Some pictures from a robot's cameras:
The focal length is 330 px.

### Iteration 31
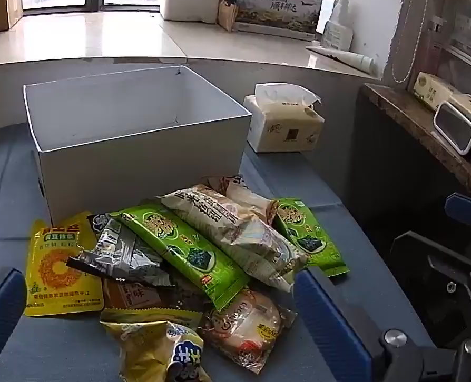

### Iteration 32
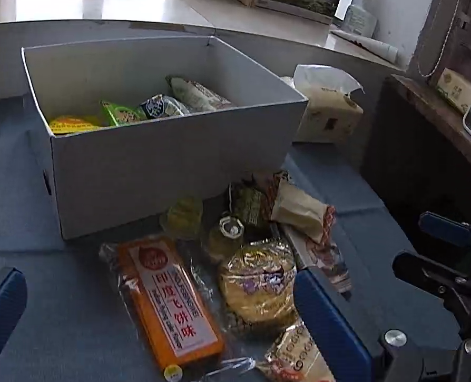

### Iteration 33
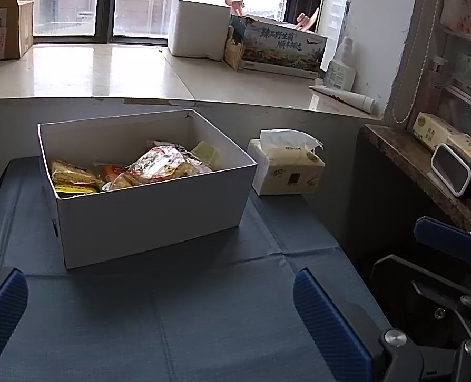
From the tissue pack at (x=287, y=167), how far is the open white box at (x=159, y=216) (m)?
The distance separating the tissue pack at (x=287, y=167) and the open white box at (x=159, y=216) is roughly 0.289 meters.
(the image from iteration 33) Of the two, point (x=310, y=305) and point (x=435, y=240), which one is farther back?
Between point (x=310, y=305) and point (x=435, y=240), the more distant from the lens is point (x=435, y=240).
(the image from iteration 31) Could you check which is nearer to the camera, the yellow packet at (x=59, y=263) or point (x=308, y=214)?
Of the yellow packet at (x=59, y=263) and point (x=308, y=214), the one in front from the camera's view is the yellow packet at (x=59, y=263).
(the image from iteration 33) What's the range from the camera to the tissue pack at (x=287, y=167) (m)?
The estimated depth of the tissue pack at (x=287, y=167) from the camera is 0.613 meters.
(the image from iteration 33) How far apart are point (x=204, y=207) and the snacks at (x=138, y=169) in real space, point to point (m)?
A straight line from point (x=204, y=207) to the snacks at (x=138, y=169) would be 0.115 meters long.
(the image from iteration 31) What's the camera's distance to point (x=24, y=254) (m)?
Measured from the camera, point (x=24, y=254) is 0.322 meters away.
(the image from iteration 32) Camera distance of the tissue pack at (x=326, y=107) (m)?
The tissue pack at (x=326, y=107) appears at a camera distance of 0.498 meters.
